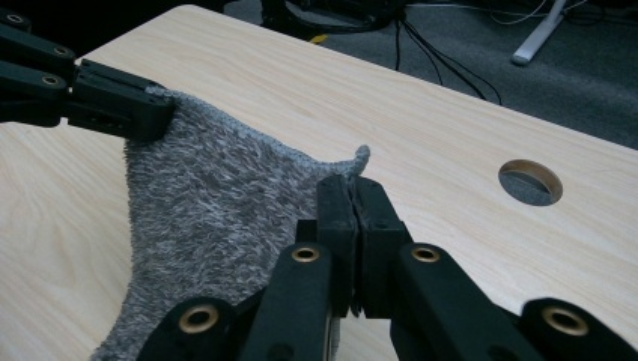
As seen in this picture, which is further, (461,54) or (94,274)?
(461,54)

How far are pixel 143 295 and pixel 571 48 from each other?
188.4 cm

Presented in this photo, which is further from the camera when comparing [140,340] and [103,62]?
[103,62]

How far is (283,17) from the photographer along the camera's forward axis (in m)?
1.523

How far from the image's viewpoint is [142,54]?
1.442 feet

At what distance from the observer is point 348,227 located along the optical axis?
0.078 metres

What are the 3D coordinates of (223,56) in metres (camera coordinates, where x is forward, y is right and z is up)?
(0.425, -0.124, 0.161)

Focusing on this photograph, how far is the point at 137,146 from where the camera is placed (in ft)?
0.541

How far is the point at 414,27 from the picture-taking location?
5.331ft

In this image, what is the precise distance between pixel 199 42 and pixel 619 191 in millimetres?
492

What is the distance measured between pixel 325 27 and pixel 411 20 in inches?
17.69

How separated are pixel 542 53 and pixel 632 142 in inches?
21.58

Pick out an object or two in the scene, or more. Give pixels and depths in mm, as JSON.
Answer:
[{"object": "towel", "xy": [211, 203], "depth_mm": 152}]

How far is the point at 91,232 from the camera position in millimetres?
273

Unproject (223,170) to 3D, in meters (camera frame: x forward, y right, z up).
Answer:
(0.148, -0.043, 0.004)

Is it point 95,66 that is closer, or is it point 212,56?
point 95,66

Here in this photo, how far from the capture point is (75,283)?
246 mm

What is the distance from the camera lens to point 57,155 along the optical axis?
1.090 ft
